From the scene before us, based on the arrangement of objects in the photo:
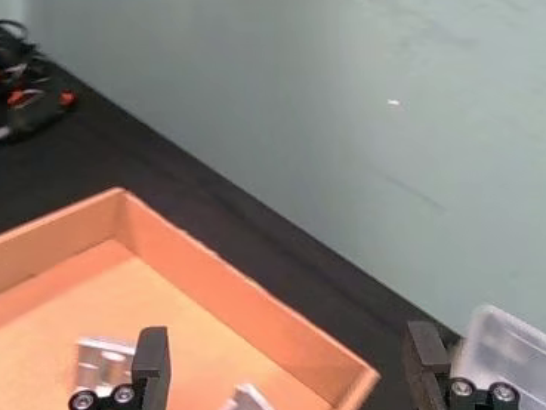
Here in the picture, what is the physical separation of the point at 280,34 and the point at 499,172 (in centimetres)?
31.7

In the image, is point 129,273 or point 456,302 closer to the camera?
point 129,273

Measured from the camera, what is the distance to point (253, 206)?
1.604ft

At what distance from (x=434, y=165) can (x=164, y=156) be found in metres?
0.334

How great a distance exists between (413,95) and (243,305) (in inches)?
15.95

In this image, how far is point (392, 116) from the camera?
27.39 inches

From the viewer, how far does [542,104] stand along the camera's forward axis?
23.61 inches

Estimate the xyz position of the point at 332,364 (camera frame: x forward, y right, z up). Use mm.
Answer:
(343, 33, -90)

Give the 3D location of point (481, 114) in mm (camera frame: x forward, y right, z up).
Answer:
(637, 226, 99)

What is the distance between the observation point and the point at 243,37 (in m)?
0.780

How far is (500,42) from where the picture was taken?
0.602 m

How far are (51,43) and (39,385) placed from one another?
2.858ft

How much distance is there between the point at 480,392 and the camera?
5.77 inches

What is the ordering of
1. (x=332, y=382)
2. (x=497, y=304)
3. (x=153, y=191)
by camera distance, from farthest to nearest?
(x=497, y=304) → (x=153, y=191) → (x=332, y=382)

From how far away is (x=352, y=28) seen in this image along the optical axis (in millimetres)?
688

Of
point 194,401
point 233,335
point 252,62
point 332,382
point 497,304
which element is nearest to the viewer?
point 194,401

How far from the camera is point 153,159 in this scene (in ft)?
1.644

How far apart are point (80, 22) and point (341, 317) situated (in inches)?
30.17

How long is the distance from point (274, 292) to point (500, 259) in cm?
36.9

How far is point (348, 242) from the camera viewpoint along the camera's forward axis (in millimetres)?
793

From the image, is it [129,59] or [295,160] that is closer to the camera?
[295,160]

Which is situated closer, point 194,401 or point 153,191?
point 194,401

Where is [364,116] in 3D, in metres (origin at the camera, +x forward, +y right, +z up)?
(0.717, 0.112, 0.110)
